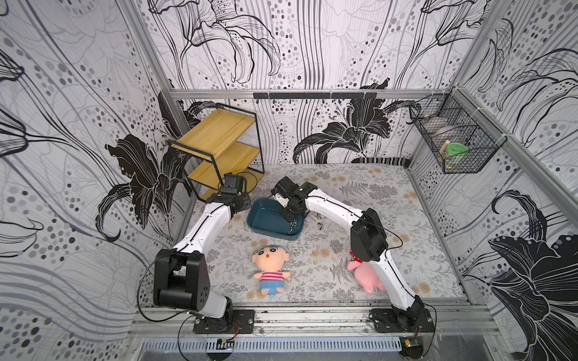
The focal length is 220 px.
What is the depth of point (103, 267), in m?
0.646
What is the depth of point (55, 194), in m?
0.512
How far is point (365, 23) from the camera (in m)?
0.765
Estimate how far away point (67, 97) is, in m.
0.529
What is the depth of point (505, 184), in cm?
71.5
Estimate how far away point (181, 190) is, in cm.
107.5
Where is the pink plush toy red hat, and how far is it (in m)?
(366, 274), 0.781 m
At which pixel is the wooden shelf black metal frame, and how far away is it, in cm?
(218, 145), 82.7 cm
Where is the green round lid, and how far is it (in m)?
(453, 148), 0.814 m
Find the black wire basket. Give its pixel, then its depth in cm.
(461, 140), 82.8 cm
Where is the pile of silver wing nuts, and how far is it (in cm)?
(293, 224), 98.7 cm
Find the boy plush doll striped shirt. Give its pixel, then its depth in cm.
(270, 260), 81.6 cm
